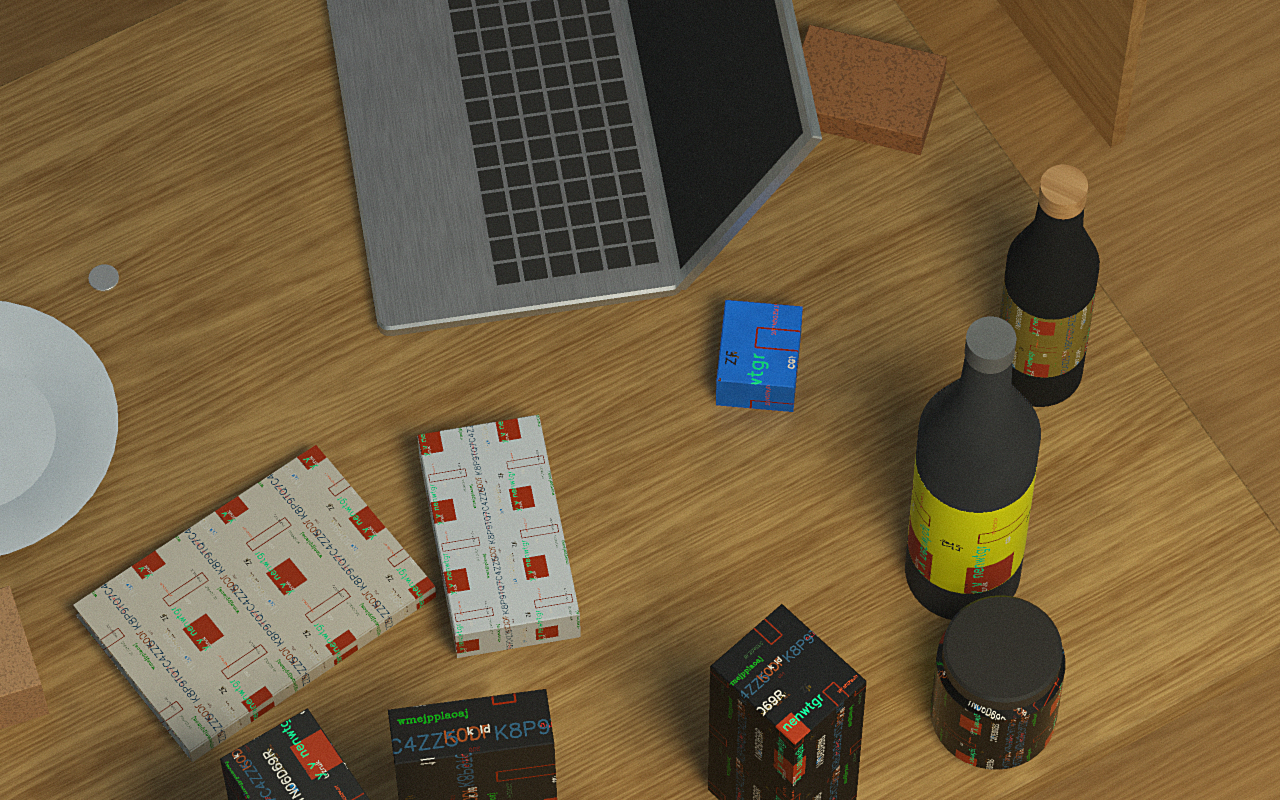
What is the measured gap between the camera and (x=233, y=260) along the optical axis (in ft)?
10.201

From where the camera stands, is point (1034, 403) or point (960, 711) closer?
point (960, 711)

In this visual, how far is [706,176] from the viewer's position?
10.046 ft

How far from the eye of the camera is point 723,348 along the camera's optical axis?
303.3 cm

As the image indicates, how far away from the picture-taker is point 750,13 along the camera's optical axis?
9.951 feet

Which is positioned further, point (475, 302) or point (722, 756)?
point (475, 302)

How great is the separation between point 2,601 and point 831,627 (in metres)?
0.536

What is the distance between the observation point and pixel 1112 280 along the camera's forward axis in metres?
3.890

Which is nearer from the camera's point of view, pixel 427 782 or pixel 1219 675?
pixel 427 782

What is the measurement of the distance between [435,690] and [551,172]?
394mm

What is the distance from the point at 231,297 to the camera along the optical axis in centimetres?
309.5

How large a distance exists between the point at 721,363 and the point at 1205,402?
0.907 meters

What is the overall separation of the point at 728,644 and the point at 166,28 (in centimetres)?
62.1

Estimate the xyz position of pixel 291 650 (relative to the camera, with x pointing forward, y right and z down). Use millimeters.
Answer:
(2945, -225, 162)

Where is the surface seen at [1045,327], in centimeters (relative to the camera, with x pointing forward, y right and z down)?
(295.8, 26.3, -4.7)

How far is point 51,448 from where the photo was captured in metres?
3.033

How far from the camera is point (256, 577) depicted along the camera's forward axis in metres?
2.972

